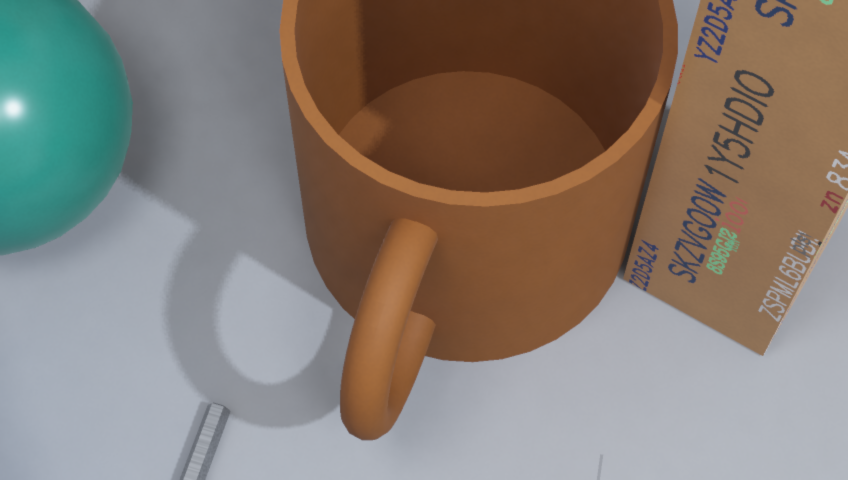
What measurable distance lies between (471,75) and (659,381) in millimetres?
92

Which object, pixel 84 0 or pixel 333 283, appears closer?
pixel 333 283

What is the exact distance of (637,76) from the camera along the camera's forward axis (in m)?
0.373

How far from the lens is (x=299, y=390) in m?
0.396

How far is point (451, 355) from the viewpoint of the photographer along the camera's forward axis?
0.396 m

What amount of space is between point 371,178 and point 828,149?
87 millimetres

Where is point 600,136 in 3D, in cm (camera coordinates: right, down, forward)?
(4.4, -2.6, 41.8)

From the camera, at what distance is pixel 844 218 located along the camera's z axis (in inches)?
16.37

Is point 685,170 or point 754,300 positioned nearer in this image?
point 685,170

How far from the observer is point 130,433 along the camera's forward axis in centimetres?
39.2

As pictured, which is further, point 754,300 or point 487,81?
point 487,81

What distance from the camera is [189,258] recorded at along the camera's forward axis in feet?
1.347

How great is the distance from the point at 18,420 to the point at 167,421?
0.114 feet

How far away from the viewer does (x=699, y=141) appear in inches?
13.22

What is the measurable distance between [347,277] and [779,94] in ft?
0.386

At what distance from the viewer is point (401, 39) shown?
40.7cm

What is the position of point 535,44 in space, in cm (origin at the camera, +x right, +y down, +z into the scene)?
(2.7, -4.8, 41.0)
